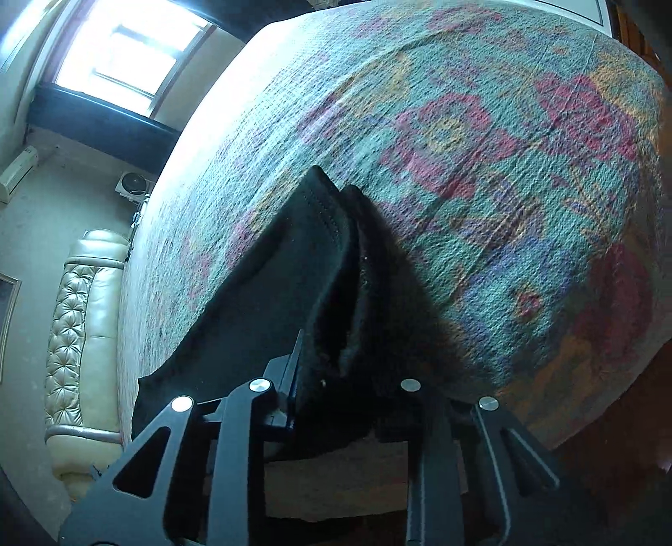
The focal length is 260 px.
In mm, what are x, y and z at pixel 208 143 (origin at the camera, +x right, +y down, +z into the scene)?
(-296, -294, 489)

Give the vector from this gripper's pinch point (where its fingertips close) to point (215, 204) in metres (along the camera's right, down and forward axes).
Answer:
(-0.163, -0.126, 0.182)

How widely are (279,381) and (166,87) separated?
3420mm

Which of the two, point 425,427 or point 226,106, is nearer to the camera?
point 425,427

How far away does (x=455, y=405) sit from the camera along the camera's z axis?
72mm

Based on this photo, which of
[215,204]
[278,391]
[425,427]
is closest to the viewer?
[425,427]

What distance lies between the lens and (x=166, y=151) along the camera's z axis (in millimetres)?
2366

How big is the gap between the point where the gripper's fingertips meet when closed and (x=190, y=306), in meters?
0.243

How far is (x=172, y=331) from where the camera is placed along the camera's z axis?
326 millimetres

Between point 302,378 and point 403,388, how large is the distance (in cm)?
3.6

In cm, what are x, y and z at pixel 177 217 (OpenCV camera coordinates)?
(-34.9, -11.6, 48.0)

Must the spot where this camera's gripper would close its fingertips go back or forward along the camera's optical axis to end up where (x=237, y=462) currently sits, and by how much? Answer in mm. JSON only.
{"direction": "back", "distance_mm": 84}

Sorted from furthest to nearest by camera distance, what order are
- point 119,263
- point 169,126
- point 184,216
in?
point 169,126 > point 119,263 > point 184,216

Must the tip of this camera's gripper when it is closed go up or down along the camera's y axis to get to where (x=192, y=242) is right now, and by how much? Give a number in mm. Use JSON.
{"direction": "up", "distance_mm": 78}

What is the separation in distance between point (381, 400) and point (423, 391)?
14mm

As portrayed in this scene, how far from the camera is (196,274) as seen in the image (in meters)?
0.295

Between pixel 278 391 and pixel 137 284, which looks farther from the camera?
pixel 137 284

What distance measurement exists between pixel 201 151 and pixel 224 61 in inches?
105.65

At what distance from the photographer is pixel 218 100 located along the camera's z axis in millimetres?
644

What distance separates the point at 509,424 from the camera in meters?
0.054

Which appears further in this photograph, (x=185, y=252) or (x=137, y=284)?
(x=137, y=284)

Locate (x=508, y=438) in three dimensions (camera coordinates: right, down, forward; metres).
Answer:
(0.050, 0.049, 0.051)

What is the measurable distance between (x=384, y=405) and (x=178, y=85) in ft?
11.116

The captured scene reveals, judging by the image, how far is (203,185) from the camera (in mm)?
385

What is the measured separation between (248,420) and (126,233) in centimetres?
284.0

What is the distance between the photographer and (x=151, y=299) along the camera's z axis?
0.501m

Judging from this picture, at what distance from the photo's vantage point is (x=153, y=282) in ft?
1.692
